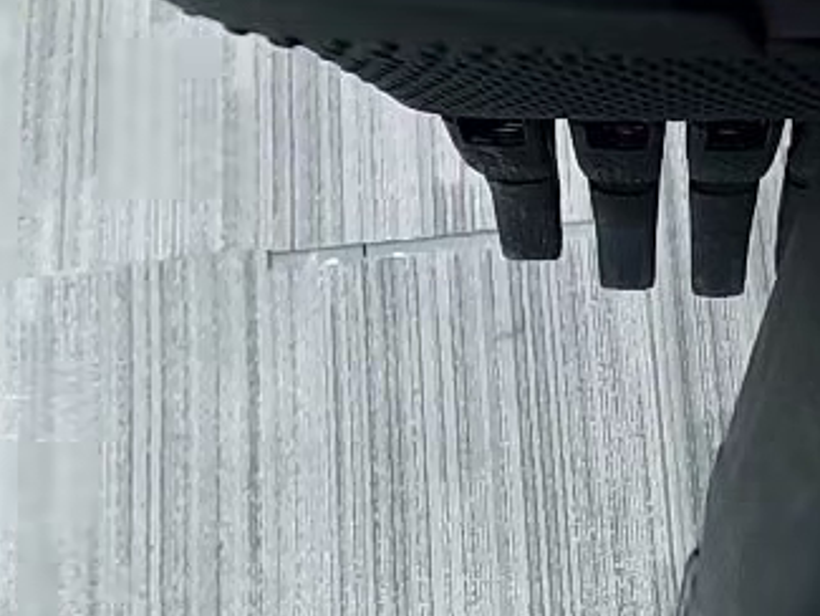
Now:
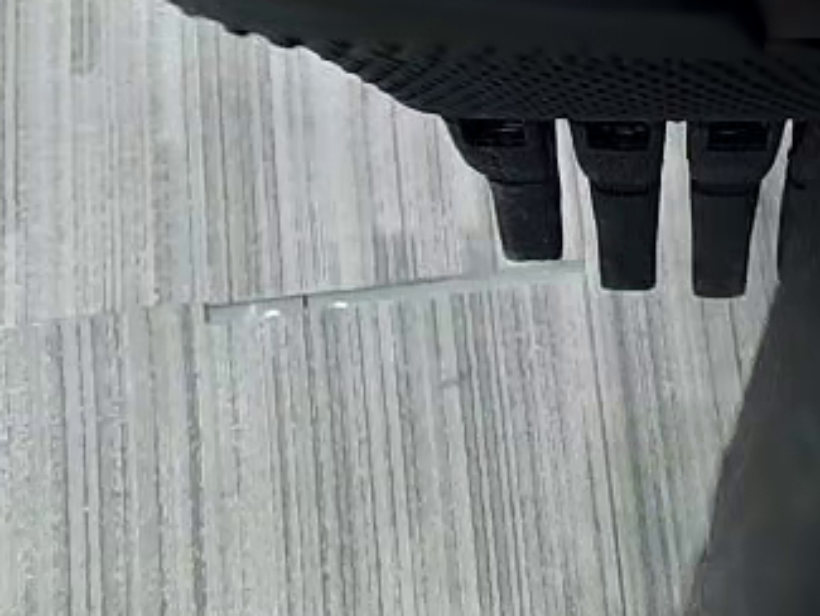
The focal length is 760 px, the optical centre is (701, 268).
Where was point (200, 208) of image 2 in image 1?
[266, 157]
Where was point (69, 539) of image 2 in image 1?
[131, 478]
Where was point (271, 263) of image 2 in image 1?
[333, 213]
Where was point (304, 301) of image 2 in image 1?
[363, 250]
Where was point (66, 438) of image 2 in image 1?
[134, 378]
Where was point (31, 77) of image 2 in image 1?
[111, 29]
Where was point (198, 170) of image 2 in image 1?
[265, 120]
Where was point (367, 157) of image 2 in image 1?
hidden
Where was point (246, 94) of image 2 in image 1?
hidden
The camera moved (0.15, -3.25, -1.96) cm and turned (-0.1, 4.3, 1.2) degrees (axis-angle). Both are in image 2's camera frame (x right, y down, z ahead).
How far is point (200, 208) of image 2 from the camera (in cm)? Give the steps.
Same point in image 1: (266, 157)
Lens distortion: small
With the camera's turn undone = (266, 157) rotated by (0.1, -4.3, -1.2) degrees = (184, 160)
Shift in y = 160 - 208 = -48 px
Pixels from centre = 160 - 268 = -108 px
Depth = (focal length * move down - pixels from centre * move ahead) / shift = (760 * (-3.25) - (-108) * (-1.96)) / (-48) = (-2470 - 211.68) / (-48) = -2681.68 / (-48) = 55.9 cm
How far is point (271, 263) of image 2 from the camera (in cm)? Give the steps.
Same point in image 1: (333, 213)
Lens distortion: small
With the camera's turn undone = (333, 213) rotated by (0.1, -4.3, -1.2) degrees = (259, 218)
Shift in y = 218 - 263 = -45 px
Pixels from centre = 218 - 268 = -50 px
Depth = (focal length * move down - pixels from centre * move ahead) / shift = (760 * (-3.25) - (-50) * (-1.96)) / (-45) = (-2470 - 98) / (-45) = -2568 / (-45) = 57.1 cm
